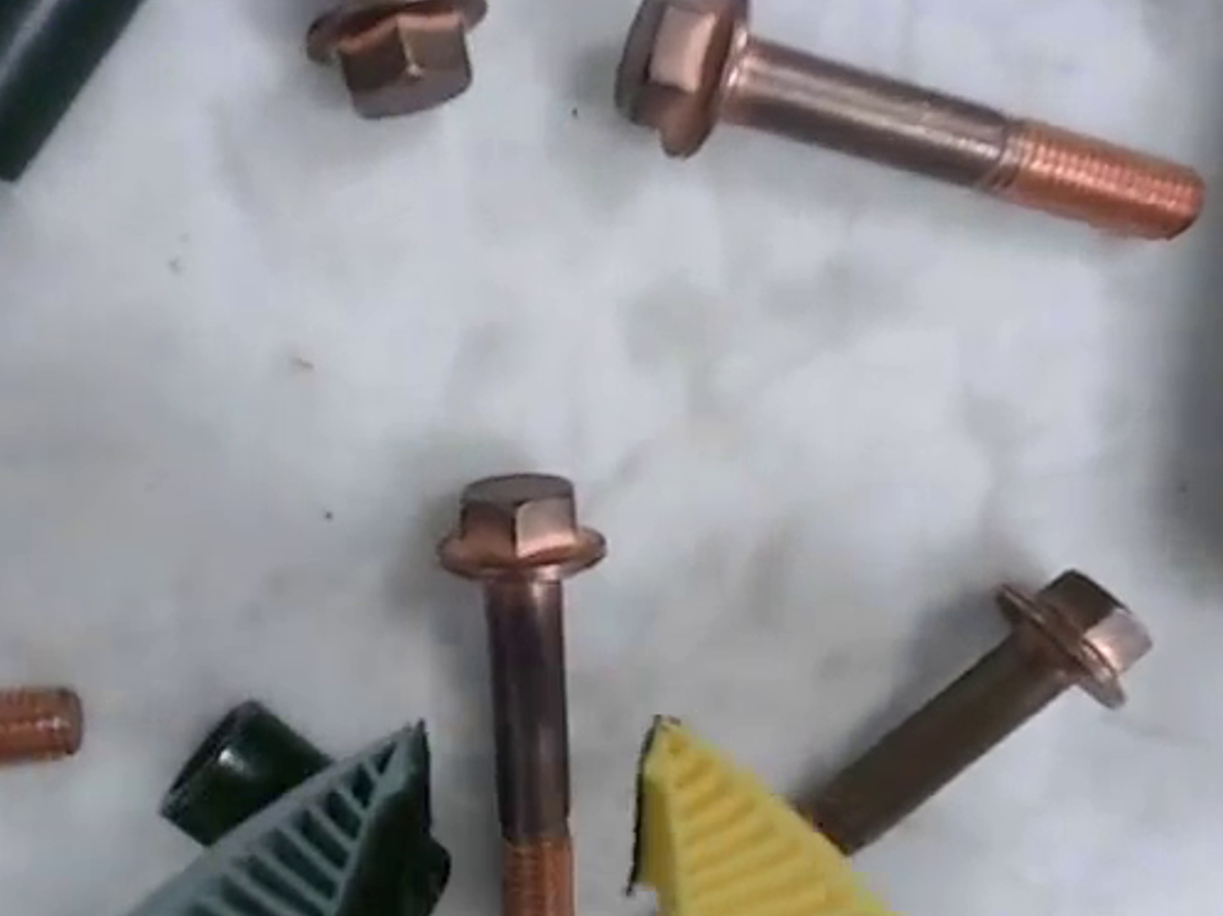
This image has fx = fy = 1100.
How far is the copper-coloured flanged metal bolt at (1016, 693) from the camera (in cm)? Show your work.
True size ≈ 4.2 cm
Edge pixels: (887, 831), (1109, 595)
Size in pixels = √((1109 - 887)² + (831 - 595)²) = 324 px
Distance = focal length × true size / size in pixels = 1100 × 4.2 / 324 = 14.3 cm
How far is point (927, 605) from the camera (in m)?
0.15
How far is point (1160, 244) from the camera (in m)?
0.14
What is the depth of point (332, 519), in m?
0.14
